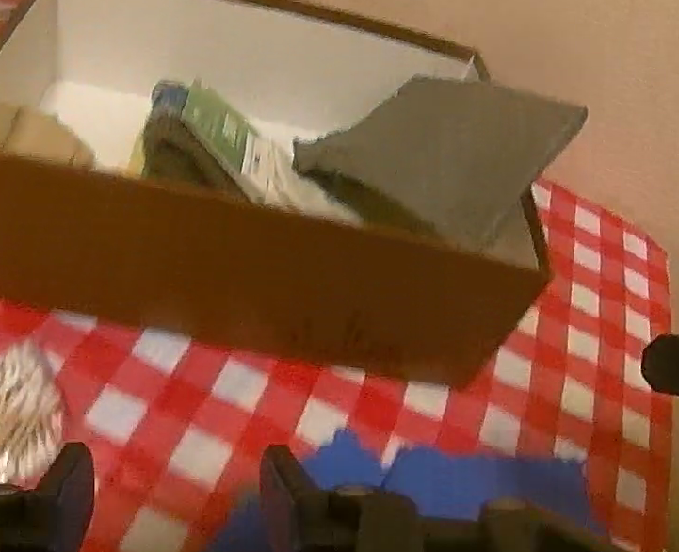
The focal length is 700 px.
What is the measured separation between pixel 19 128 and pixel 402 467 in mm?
344

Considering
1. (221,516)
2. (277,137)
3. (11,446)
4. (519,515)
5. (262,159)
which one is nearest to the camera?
(519,515)

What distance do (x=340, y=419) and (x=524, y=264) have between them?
0.140 metres

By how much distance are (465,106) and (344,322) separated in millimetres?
187

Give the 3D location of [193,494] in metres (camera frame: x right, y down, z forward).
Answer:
(-0.074, 0.115, 0.353)

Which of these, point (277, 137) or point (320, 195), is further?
point (277, 137)

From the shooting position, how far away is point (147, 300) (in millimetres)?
387

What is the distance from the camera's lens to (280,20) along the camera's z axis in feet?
1.695

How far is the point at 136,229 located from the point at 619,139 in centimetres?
47.9

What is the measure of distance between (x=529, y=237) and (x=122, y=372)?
0.250 metres

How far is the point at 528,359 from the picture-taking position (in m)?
0.495

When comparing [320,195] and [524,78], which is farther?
[524,78]

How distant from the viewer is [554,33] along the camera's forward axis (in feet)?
1.929

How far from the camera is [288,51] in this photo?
0.537m

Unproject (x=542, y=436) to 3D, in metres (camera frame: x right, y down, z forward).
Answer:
(0.140, 0.105, 0.453)

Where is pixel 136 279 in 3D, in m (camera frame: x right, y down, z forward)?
(-0.112, 0.002, 0.376)

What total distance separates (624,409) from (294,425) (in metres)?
0.261

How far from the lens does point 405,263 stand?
1.204 ft

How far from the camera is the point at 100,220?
0.342 metres

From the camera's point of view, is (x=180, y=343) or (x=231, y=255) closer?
(x=231, y=255)

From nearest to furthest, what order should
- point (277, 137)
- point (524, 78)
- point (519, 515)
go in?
1. point (519, 515)
2. point (277, 137)
3. point (524, 78)

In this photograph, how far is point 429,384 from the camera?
44.9 centimetres

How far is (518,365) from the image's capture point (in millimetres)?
490
